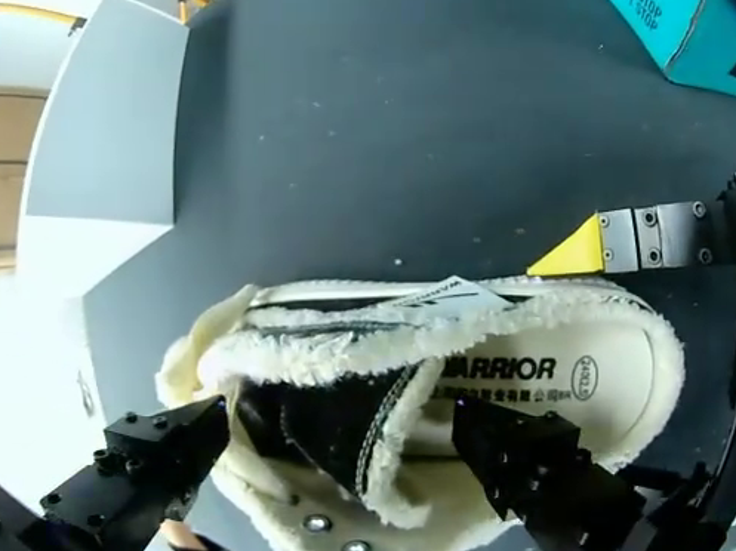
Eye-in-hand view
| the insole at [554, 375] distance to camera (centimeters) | 10.2 |
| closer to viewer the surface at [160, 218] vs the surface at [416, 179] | surface at [416, 179] |
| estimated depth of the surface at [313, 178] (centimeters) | 17.7 |
